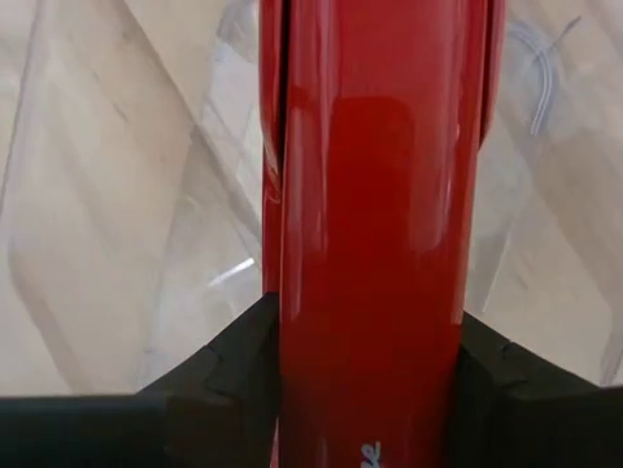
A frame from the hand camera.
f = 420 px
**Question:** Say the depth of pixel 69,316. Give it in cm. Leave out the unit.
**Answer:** 22.1

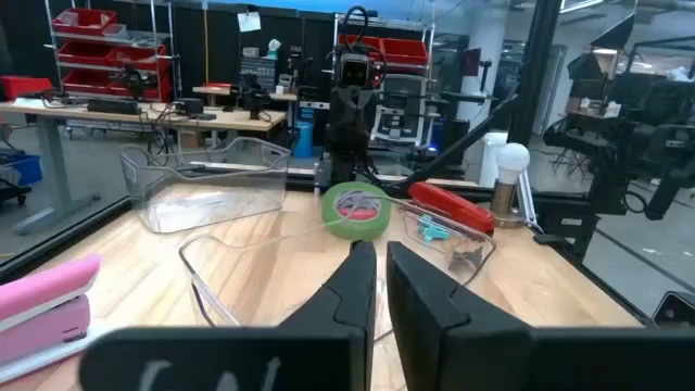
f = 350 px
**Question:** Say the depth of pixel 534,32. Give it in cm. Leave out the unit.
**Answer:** 66.9

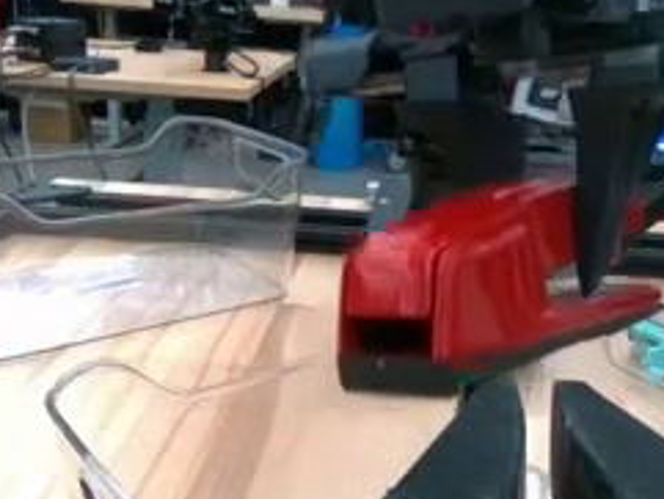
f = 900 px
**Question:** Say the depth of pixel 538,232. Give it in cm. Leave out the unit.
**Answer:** 28.2

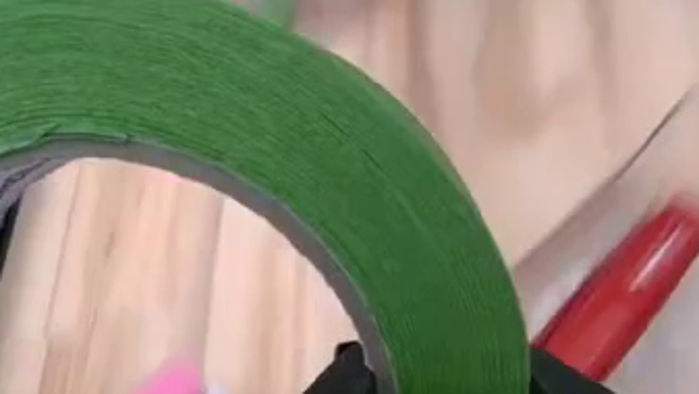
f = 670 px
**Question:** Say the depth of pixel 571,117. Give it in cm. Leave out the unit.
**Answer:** 45.6

